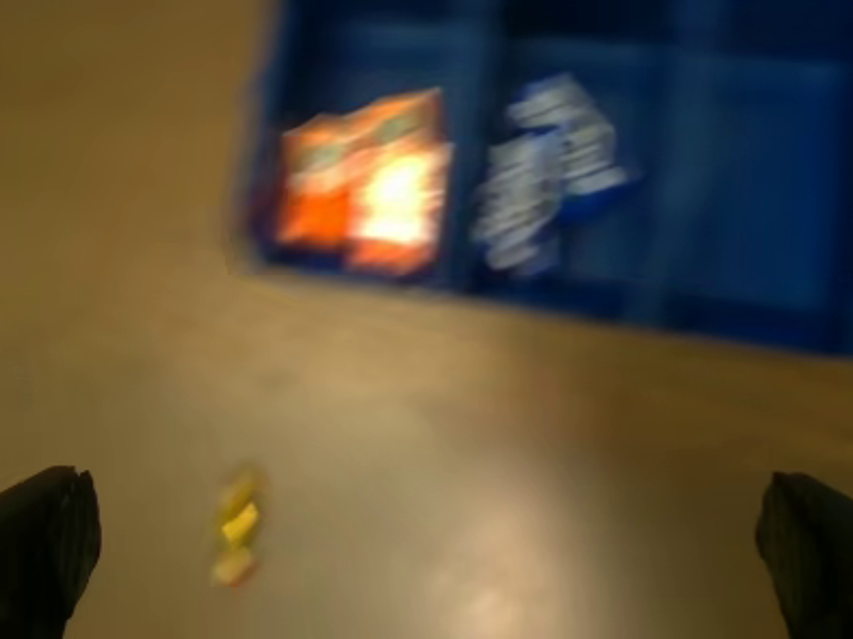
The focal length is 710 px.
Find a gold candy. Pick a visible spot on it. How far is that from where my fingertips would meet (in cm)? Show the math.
Where the fingertips would meet: pixel (437, 474), depth ≈ 9.9 cm
Gold candy: pixel (239, 525), depth ≈ 38.3 cm
Ahead = object depth - fingertip depth = 38.3 - 9.9 = 28.4 cm
Right of the fingertips ≈ -10.7 cm
Down from the fingertips ≈ 11.5 cm
Distance = sqrt(ahead^2 + right^2 + down^2) = sqrt(28.4^2 + (-10.7)^2 + 11.5^2) = 32.5 cm
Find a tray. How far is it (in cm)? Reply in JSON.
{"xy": [786, 141], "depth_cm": 37.6}
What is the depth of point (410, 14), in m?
0.395
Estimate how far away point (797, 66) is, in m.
0.380
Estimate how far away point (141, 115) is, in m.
0.423
